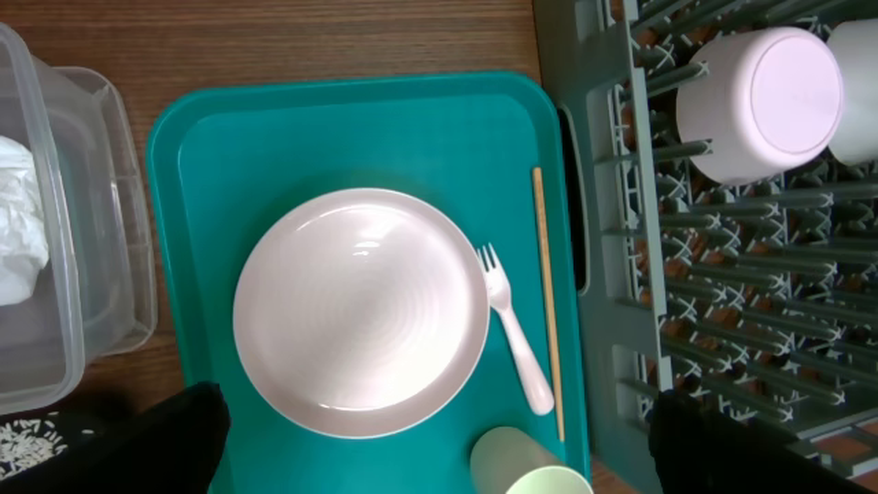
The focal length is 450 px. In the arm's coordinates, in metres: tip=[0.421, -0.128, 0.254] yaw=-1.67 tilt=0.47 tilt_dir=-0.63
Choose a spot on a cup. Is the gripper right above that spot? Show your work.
Cup: pixel (513, 467)
Where the gripper would land: (356, 274)
Offset right in the image ≈ 0.102 m
Offset up in the image ≈ -0.130 m
Image right, in the arm's axes = (cos(yaw), sin(yaw)) = (cos(-1.67), sin(-1.67)) = (-0.099, -0.995)
Image up, in the arm's axes = (-sin(yaw), cos(yaw)) = (0.995, -0.099)
Move = offset right · image right + offset up · image up = 0.102 · (-0.099, -0.995) + (-0.130) · (0.995, -0.099) = (-0.139, -0.089) m
Goal = tip + move = (0.421, -0.128) + (-0.139, -0.089) = (0.282, -0.217) m
Length of the move = √((-0.139)² + (-0.089)²) = 0.165 m
Lined up (within 0.02 m)? 0.165 ≥ 0.02, so no
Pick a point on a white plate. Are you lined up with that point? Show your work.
White plate: pixel (364, 310)
Where the gripper would land: (356, 274)
Offset right in the image ≈ 0.006 m
Offset up in the image ≈ -0.029 m
Image right, in the arm's axes = (cos(yaw), sin(yaw)) = (cos(-1.67), sin(-1.67)) = (-0.099, -0.995)
Image up, in the arm's axes = (-sin(yaw), cos(yaw)) = (0.995, -0.099)
Move = offset right · image right + offset up · image up = 0.006 · (-0.099, -0.995) + (-0.029) · (0.995, -0.099) = (-0.029, -0.003) m
Goal = tip + move = (0.421, -0.128) + (-0.029, -0.003) = (0.392, -0.131) m
Length of the move = √((-0.029)² + (-0.003)²) = 0.029 m
Lined up (within 0.02 m)? 0.029 ≥ 0.02, so no
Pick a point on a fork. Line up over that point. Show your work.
Fork: pixel (541, 400)
Where the gripper would land: (356, 274)
Offset right in the image ≈ 0.154 m
Offset up in the image ≈ -0.110 m
Image right, in the arm's axes = (cos(yaw), sin(yaw)) = (cos(-1.67), sin(-1.67)) = (-0.099, -0.995)
Image up, in the arm's axes = (-sin(yaw), cos(yaw)) = (0.995, -0.099)
Move = offset right · image right + offset up · image up = 0.154 · (-0.099, -0.995) + (-0.110) · (0.995, -0.099) = (-0.125, -0.142) m
Goal = tip + move = (0.421, -0.128) + (-0.125, -0.142) = (0.296, -0.270) m
Length of the move = √((-0.125)² + (-0.142)²) = 0.189 m
Lined up already (within 0.02 m)? 0.189 ≥ 0.02, so no
